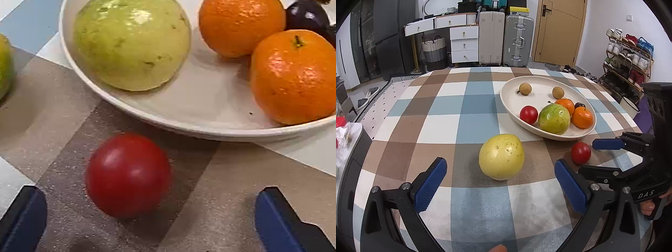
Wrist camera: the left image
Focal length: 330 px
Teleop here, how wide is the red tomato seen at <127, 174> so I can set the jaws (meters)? I'd say 0.034 m.
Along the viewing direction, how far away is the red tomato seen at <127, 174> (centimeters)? The camera is 12.4 cm from the red tomato seen at <127, 174>.
